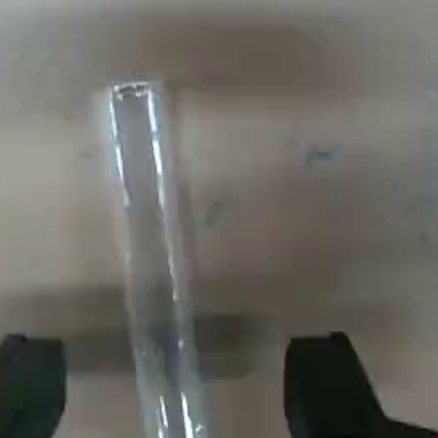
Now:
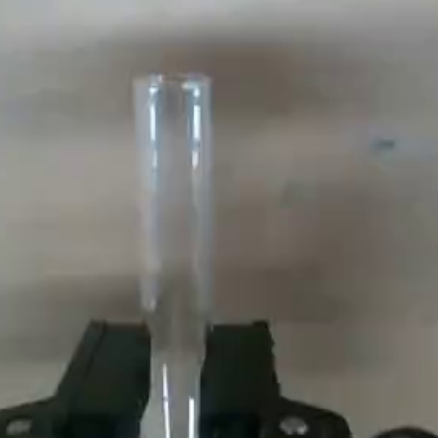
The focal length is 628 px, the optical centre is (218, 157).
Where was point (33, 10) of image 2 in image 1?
out of view
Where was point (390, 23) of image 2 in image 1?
[316, 16]
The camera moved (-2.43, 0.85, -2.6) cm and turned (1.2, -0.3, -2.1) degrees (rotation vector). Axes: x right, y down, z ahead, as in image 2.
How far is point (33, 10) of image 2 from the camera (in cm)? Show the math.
Same point in image 1: out of view, so can't triangulate
Estimated depth ≈ 18.8 cm
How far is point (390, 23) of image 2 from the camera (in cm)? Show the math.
Same point in image 1: (316, 16)
Lens distortion: small
With the camera's turn undone = (316, 16) rotated by (-1.2, 0.3, 2.1) degrees = (324, 33)
Shift in x = 324 - 390 = -66 px
Pixels from centre = 324 - 218 = 106 px
Depth = (focal length × move right - pixels from centre × move ahead) / shift = (628 × (-2.43) - 106 × (-2.6)) / (-66) = (-1526.04 - (-275.6)) / (-66) = -1250.44 / (-66) = 18.9 cm
